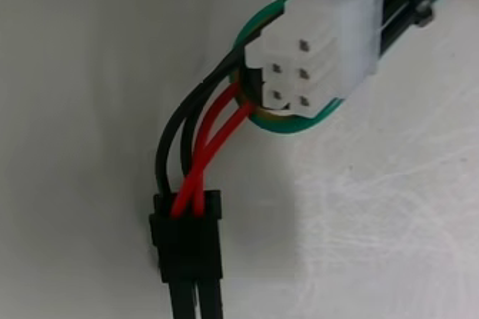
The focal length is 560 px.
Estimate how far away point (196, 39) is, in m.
0.114
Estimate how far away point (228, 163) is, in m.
0.120
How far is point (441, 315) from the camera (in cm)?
13.1
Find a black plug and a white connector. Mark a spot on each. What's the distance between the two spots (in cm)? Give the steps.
Black plug: pixel (190, 256), depth ≈ 11.3 cm
White connector: pixel (319, 46), depth ≈ 7.5 cm
Difference across the image ≈ 4.3 cm
Depth difference = 11.3 - 7.5 = 3.8 cm
Straight-line distance = √(difference across the image² + depth difference²) = √(4.3² + 3.8²) = 5.7 cm
